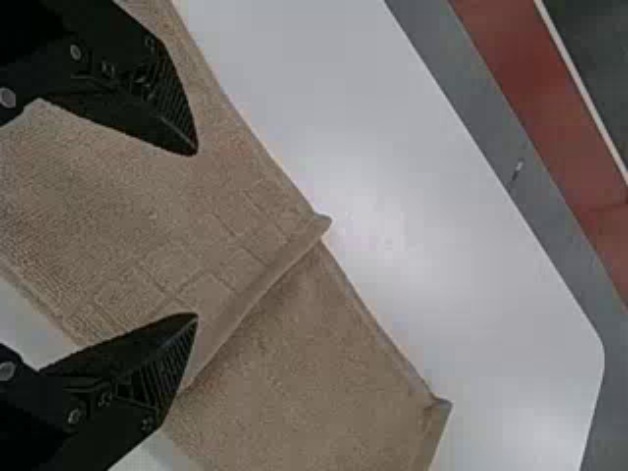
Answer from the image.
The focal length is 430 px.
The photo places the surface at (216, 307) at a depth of 0.283 m.
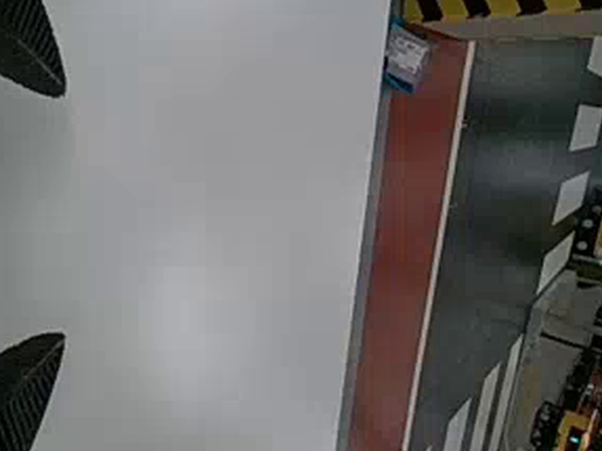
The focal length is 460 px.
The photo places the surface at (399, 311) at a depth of 2.798 m.
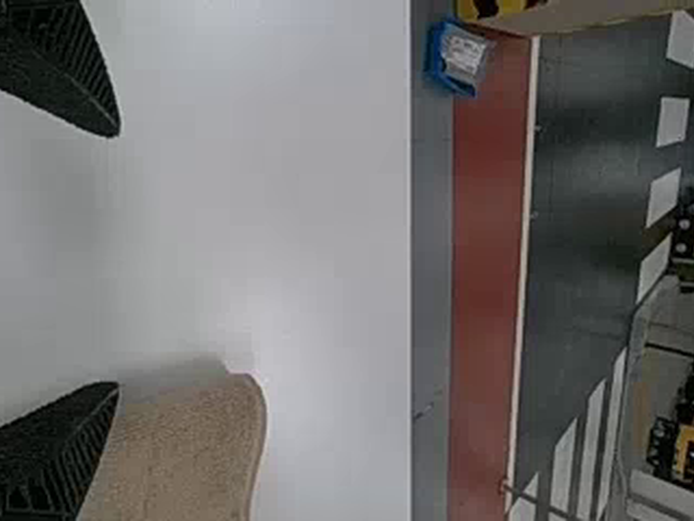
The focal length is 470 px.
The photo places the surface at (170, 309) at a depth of 0.290 m.
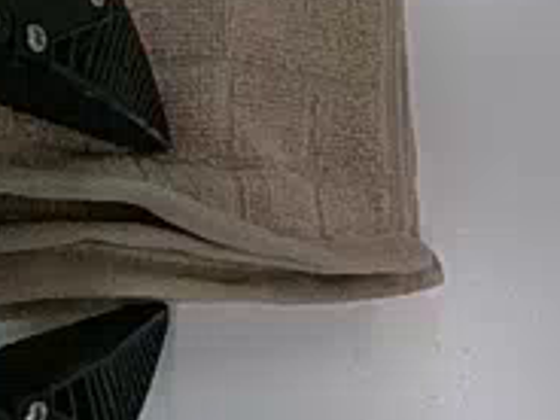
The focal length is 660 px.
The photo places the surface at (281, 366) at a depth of 0.220 m.
